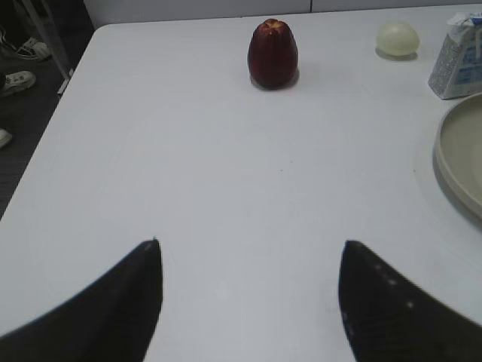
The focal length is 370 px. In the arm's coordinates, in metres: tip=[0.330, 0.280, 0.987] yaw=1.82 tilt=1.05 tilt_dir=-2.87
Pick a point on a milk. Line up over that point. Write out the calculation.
Milk: pixel (457, 60)
Where the gripper would land: below the image
Gap right in the image: about 0.229 m
Gap up in the image: about 0.307 m
Image right, in the arm's axes = (cos(yaw), sin(yaw)) = (cos(1.82), sin(1.82)) = (-0.247, 0.969)
Image up, in the arm's axes = (-sin(yaw), cos(yaw)) = (-0.969, -0.247)
Move = gap right * image right + gap up * image up = 0.229 * (-0.247, 0.969) + 0.307 * (-0.969, -0.247) = (-0.354, 0.146) m
Target = tip + move = (0.330, 0.280) + (-0.354, 0.146) = (-0.024, 0.426) m
Distance to move = sqrt((-0.354)^2 + 0.146^2) = 0.383 m
Lined up already (within 0.02 m)? 0.383 >= 0.02, so no
